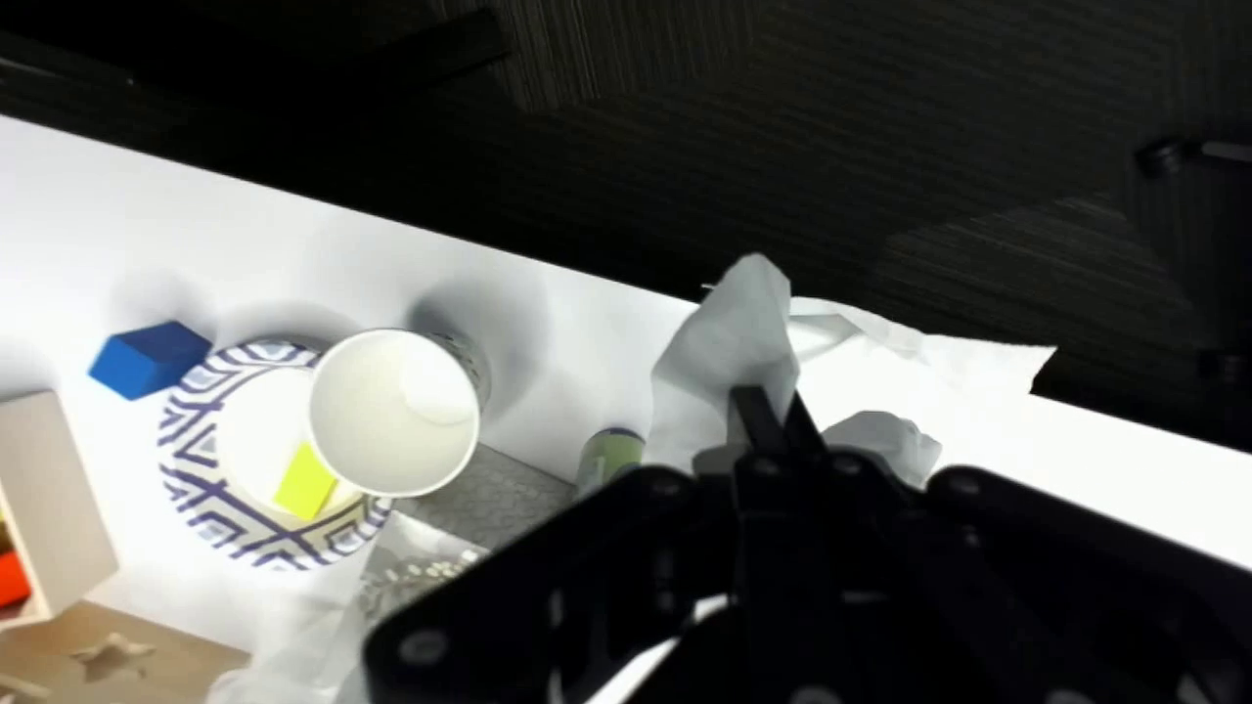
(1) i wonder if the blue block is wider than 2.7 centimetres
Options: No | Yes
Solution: Yes
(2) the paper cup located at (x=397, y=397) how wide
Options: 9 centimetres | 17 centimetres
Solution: 9 centimetres
